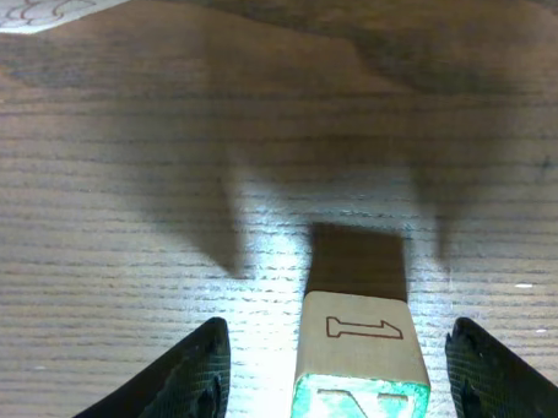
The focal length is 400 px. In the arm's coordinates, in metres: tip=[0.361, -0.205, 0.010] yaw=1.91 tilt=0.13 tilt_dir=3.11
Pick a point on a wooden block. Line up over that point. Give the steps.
Wooden block: pixel (361, 378)
Going straight down, the gripper lands at: (331, 341)
Offset right in the picture: about 0.006 m
Offset up in the picture: about -0.001 m
Picture right, in the arm's axes = (cos(yaw), sin(yaw)) = (cos(1.91), sin(1.91)) = (-0.333, 0.943)
Picture up, in the arm's axes = (-sin(yaw), cos(yaw)) = (-0.943, -0.333)
Move = offset right * picture right + offset up * picture up = 0.006 * (-0.333, 0.943) + (-0.001) * (-0.943, -0.333) = (-0.001, 0.006) m
Target = tip + move = (0.361, -0.205) + (-0.001, 0.006) = (0.360, -0.199) m
Length of the move = sqrt((-0.001)^2 + 0.006^2) = 0.006 m
Lined up before the move (within 0.02 m)? 0.006 < 0.02, so yes
